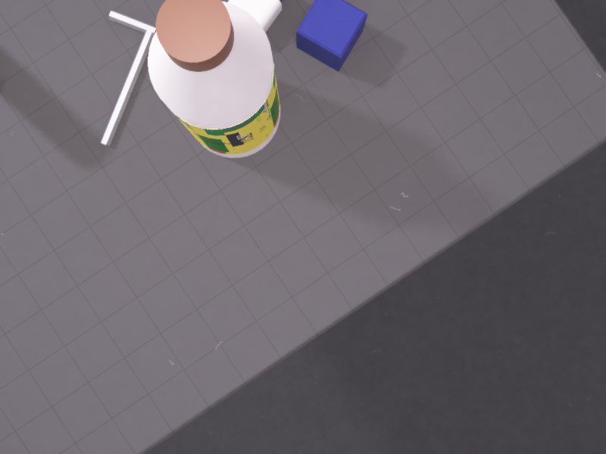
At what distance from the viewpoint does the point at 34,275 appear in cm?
41.0

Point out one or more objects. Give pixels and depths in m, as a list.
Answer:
- cube (330,31): 0.385 m
- hex key (132,73): 0.410 m

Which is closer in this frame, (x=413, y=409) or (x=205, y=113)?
(x=205, y=113)

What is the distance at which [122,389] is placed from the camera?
406 mm

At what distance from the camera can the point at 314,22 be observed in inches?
15.18

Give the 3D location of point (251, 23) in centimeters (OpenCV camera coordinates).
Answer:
(-2.4, -9.4, 30.0)

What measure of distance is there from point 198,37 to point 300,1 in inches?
6.98

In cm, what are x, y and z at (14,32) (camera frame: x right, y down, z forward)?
(-18.5, -12.5, 41.7)

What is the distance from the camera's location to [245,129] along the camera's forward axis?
337 millimetres

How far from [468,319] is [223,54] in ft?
3.11

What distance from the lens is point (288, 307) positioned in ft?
1.34

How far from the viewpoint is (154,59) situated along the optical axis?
298mm

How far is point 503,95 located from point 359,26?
10.4 centimetres

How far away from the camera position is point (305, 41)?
1.288 feet

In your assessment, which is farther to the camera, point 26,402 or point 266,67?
point 26,402

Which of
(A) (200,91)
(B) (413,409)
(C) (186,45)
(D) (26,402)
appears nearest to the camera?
(C) (186,45)

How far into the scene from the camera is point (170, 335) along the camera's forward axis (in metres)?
0.41

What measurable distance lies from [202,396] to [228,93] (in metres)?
0.20
